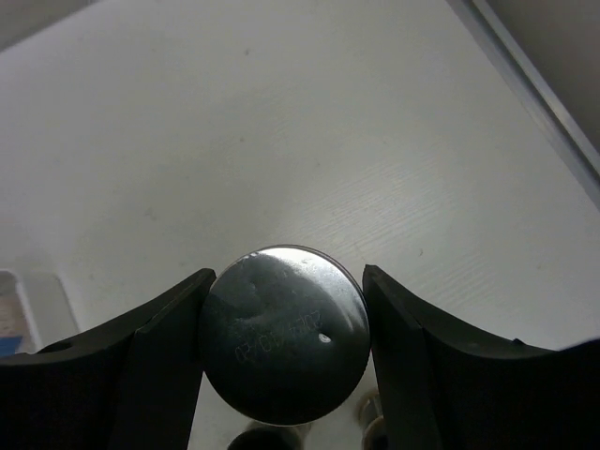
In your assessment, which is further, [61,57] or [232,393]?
[61,57]

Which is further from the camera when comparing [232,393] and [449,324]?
[232,393]

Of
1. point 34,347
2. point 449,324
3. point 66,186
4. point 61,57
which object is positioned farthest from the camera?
point 61,57

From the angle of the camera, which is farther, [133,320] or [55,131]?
[55,131]

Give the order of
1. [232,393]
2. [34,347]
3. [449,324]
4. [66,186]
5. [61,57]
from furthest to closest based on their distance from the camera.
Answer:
[61,57] → [66,186] → [34,347] → [232,393] → [449,324]

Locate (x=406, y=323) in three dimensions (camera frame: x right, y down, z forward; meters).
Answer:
(0.025, 0.023, 0.088)

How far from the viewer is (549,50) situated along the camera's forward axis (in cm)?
32.3

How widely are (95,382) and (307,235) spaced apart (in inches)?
10.35

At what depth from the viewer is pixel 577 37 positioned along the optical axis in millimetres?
296

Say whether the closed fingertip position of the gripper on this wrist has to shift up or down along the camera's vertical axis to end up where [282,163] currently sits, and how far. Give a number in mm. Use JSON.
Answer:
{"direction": "up", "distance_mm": 78}

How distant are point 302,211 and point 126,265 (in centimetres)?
16.8

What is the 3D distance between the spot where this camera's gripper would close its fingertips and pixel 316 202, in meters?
0.183

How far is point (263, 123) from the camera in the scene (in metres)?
0.347

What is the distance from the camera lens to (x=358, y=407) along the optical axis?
0.288m

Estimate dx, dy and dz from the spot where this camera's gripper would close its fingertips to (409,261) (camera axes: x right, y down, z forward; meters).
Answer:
(0.095, 0.008, 0.158)

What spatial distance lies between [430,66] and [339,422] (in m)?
0.321

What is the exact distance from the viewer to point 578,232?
0.297 m

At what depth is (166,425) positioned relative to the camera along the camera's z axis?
9.3 cm

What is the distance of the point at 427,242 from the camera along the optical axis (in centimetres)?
30.9

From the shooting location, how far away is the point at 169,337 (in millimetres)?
95

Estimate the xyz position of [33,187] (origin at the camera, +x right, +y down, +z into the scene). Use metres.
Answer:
(-0.266, -0.040, 0.361)

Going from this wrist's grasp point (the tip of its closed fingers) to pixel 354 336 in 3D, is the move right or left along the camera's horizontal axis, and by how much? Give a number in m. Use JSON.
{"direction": "right", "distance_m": 0.021}

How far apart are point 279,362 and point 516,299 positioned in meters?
0.255

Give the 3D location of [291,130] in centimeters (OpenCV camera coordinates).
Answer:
(-1.0, -9.0, 34.2)

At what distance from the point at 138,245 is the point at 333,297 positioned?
275 mm

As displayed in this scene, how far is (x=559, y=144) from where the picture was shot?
0.315 m

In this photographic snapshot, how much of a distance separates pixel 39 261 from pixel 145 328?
1.095ft
